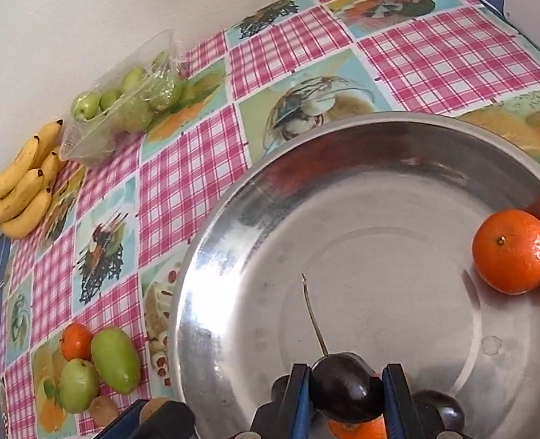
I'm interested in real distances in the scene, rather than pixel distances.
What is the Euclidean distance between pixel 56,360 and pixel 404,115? 40 centimeters
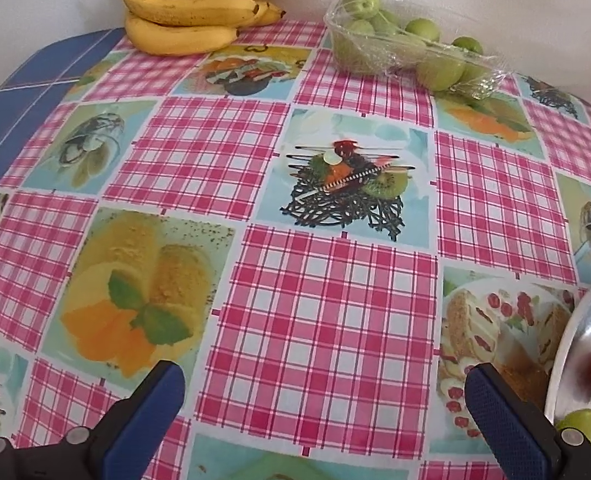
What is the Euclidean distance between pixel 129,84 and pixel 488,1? 43 centimeters
